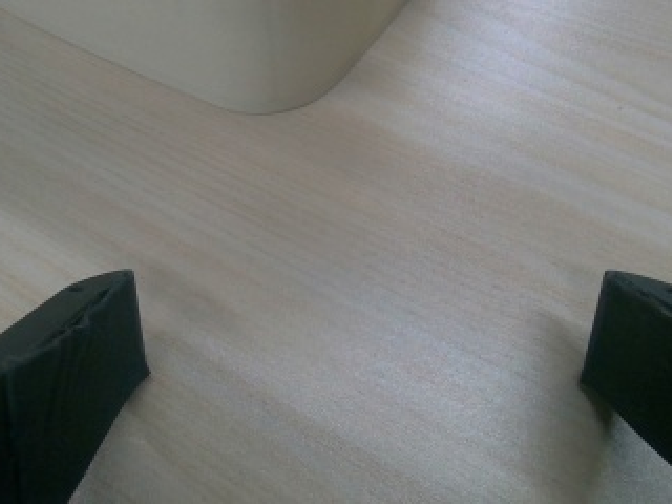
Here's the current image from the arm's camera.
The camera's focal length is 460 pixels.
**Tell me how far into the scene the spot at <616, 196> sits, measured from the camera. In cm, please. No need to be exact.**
Looks like 15 centimetres.

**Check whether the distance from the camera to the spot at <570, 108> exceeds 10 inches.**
no

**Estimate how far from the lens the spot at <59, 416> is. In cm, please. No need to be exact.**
About 7 centimetres.

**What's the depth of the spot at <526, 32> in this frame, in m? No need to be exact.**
0.18 metres.

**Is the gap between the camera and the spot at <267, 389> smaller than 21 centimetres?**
yes

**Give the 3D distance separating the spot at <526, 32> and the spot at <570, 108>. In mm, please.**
41 millimetres or so.

